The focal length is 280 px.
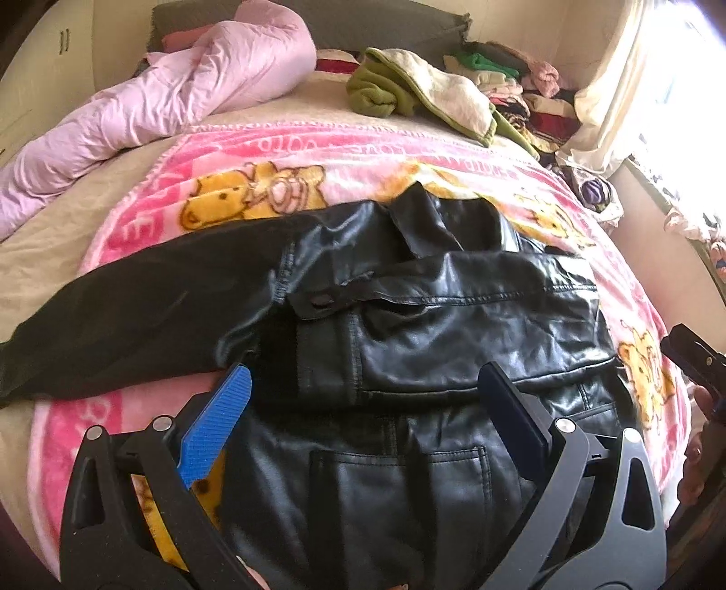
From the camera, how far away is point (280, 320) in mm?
214

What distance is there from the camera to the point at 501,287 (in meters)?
0.273

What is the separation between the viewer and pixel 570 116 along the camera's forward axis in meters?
1.183

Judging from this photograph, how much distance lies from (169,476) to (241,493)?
123 millimetres

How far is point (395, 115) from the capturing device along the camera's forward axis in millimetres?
747

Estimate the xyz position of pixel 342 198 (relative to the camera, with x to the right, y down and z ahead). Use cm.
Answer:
(-2.7, -12.4, 36.8)

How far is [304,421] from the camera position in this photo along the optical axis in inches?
7.17

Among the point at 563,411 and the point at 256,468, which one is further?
the point at 563,411

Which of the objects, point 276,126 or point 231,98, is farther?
point 231,98

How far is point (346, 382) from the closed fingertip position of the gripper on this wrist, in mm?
59

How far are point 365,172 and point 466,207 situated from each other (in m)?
0.168

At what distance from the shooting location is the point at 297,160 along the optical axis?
416mm

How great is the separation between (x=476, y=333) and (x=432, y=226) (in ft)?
0.453

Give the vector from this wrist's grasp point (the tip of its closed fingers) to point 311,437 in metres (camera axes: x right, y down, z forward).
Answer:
(-0.035, 0.069, 0.044)

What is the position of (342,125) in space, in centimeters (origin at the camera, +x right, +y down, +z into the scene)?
(-4.5, -37.4, 55.8)

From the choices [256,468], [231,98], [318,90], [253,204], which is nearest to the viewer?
[256,468]

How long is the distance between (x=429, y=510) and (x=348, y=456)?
0.230 ft

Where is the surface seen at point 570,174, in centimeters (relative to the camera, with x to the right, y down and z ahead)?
(122.4, -67.8, 120.8)

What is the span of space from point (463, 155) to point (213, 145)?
1.806 feet

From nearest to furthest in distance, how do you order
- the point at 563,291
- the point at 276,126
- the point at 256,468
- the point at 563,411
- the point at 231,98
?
the point at 256,468 < the point at 563,411 < the point at 563,291 < the point at 276,126 < the point at 231,98

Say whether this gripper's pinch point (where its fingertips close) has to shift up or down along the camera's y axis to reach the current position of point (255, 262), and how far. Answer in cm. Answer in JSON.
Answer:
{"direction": "up", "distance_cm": 5.9}

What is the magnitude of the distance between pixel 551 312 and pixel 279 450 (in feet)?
0.996

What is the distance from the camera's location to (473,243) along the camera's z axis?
0.325 meters

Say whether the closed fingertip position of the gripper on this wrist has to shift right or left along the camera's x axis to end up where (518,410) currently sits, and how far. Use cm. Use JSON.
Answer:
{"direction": "right", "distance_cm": 5.1}

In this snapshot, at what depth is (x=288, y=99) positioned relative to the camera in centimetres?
72.6

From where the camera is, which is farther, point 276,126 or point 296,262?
point 276,126

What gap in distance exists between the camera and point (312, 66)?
2.529 feet
